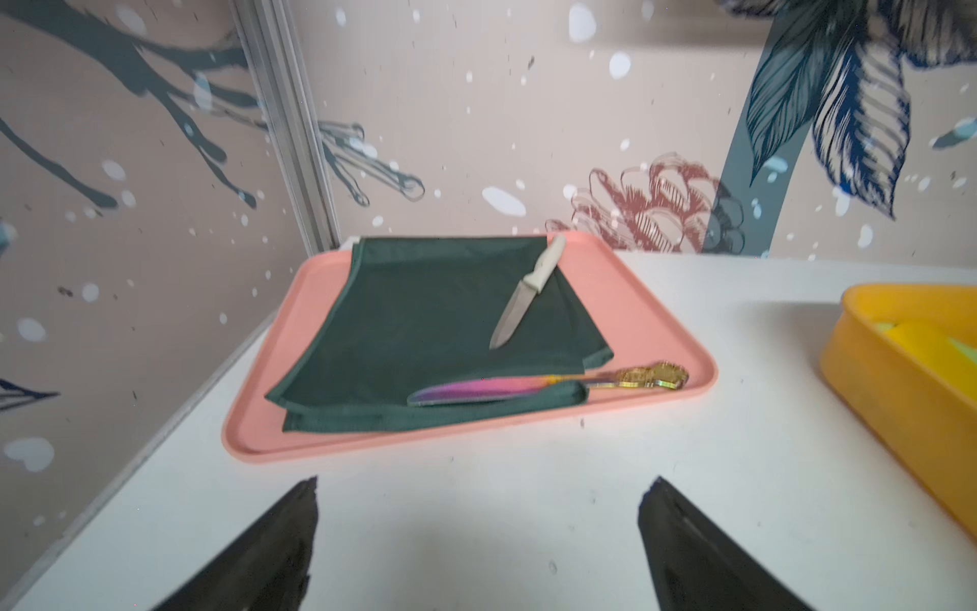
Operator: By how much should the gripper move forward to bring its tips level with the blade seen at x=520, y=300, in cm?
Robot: 25.6 centimeters
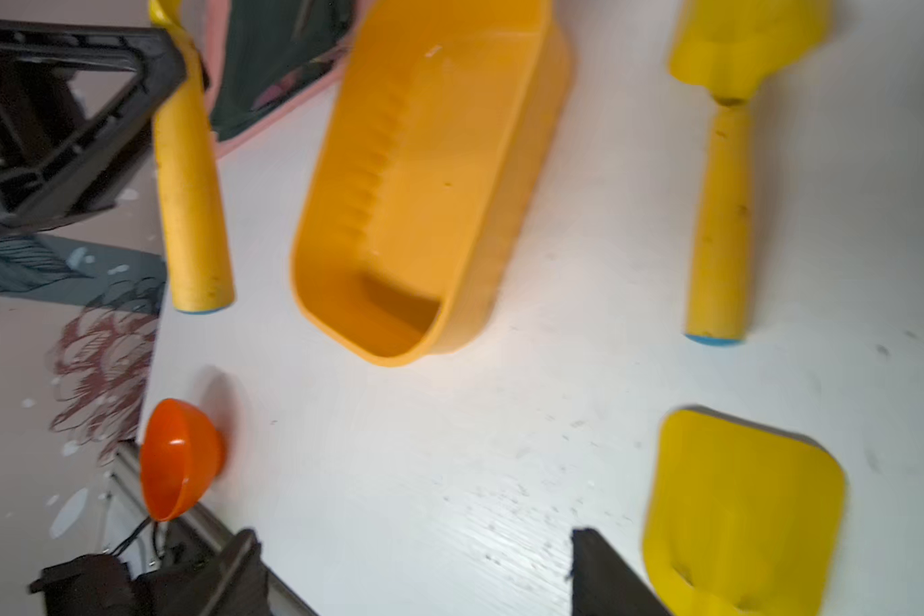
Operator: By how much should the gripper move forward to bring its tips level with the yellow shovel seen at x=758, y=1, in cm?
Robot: 18.8 centimeters
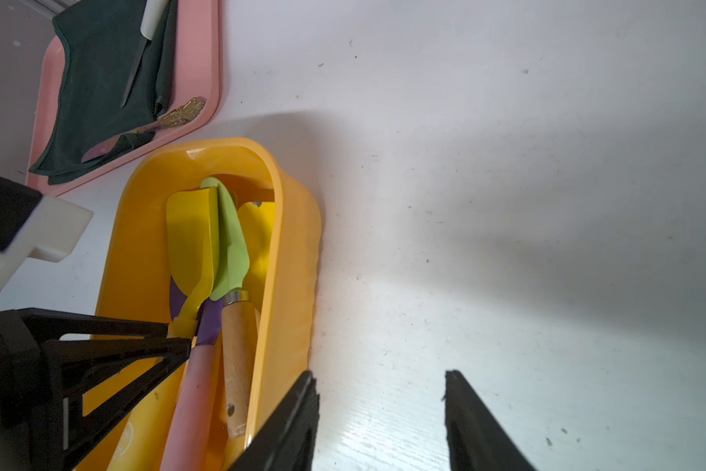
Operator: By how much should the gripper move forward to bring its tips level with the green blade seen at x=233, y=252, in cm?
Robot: 11.6 centimeters
